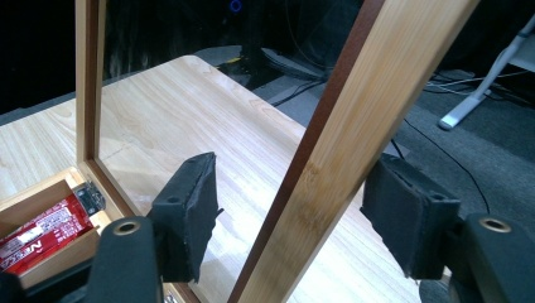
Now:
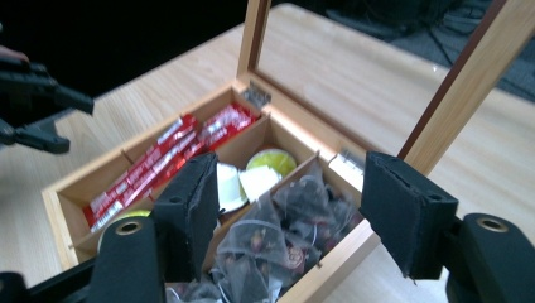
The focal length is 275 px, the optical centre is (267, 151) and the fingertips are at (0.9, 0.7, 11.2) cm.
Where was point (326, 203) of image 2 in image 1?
out of view
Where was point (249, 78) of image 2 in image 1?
[86, 171]
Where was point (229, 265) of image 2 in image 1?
out of view
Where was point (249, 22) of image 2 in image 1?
[79, 97]
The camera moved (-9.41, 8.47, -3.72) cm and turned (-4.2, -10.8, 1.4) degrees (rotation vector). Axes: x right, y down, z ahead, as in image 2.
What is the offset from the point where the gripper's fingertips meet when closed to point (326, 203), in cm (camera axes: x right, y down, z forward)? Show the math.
Same point in image 1: out of view, so can't triangulate
Estimated depth ≈ 22.8 cm
Right of the camera = (x - centre x) · depth / focal length = (326 - 267) · 22.8 / 275 = 4.9 cm
Down from the camera = (y - centre y) · depth / focal length = (203 - 151) · 22.8 / 275 = 4.3 cm
Offset = (right, down, depth) - fingertips = (4.9, 4.3, 22.8) - (0.9, 0.7, 11.2) = (4.0, 3.6, 11.6) cm
Between the fingers? no
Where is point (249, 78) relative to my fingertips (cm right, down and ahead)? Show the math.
Same point in image 1: (86, 171)
Lens distortion: small
Without the rotation = (86, 171) rotated by (4.2, 10.8, -1.4) degrees = (153, 153)
Shift in x = 153 - 249 = -96 px
Pixels from centre = 153 - 267 = -114 px
Depth = (focal length · move right - pixels from centre · move ahead) / shift = (275 · (-9.41) - (-114) · (-3.72)) / (-96) = (-2587.75 - 424.08) / (-96) = -3011.83 / (-96) = 31.4 cm
Right of the camera = (x - centre x) · depth / focal length = (249 - 267) · 31.4 / 275 = -2.1 cm
Down from the camera = (y - centre y) · depth / focal length = (78 - 151) · 31.4 / 275 = -8.3 cm
Offset = (right, down, depth) - fingertips = (-2.1, -8.3, 31.4) - (0.9, 0.7, 11.2) = (-3.0, -9.0, 20.2) cm
Between the fingers? no
